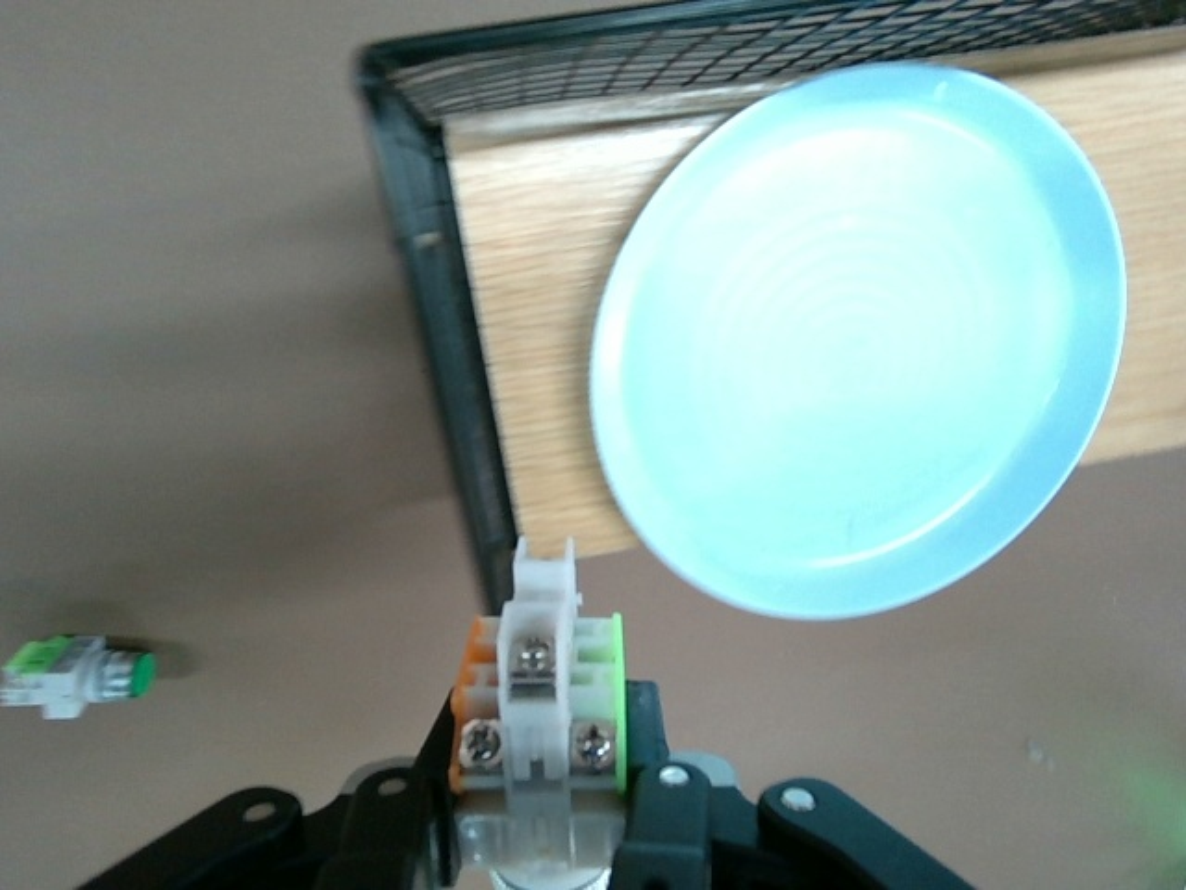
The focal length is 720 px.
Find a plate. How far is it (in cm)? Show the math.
Pixel: (858, 334)
Endpoints: (721, 597), (992, 82)
Size in the image = √((992 − 721)² + (597 − 82)²) = 582 px
True size ≈ 18.3 cm
Depth = focal length × true size ÷ size in the image = 720 × 18.3 ÷ 582 = 22.6 cm
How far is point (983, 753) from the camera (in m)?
0.56
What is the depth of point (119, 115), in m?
0.33
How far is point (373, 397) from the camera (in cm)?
39.5
